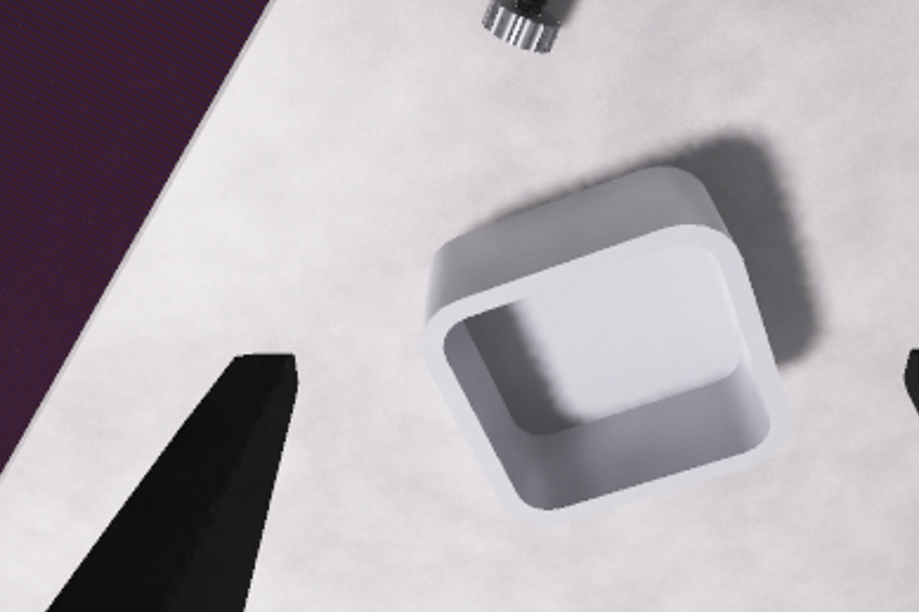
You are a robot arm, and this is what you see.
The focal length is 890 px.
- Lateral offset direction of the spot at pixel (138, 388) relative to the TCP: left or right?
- left
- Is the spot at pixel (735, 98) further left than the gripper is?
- no
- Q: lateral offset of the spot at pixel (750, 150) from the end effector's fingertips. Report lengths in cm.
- 8.0 centimeters right
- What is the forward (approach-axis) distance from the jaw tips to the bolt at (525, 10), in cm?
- 20.1 centimeters
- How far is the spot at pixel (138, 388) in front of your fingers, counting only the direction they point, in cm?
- 21.4 centimeters
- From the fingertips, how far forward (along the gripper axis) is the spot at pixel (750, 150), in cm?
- 21.9 centimeters
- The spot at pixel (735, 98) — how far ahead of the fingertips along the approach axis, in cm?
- 21.9 centimeters
